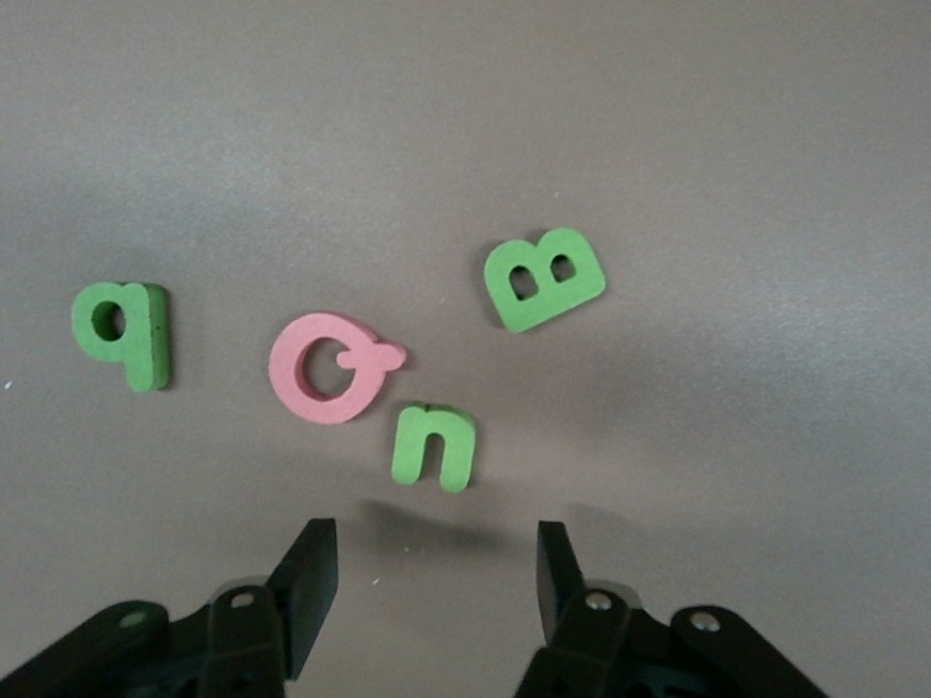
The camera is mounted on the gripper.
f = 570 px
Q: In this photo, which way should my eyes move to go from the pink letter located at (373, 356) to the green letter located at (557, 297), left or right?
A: right
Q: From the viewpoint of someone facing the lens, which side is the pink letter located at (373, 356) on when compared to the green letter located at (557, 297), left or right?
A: right
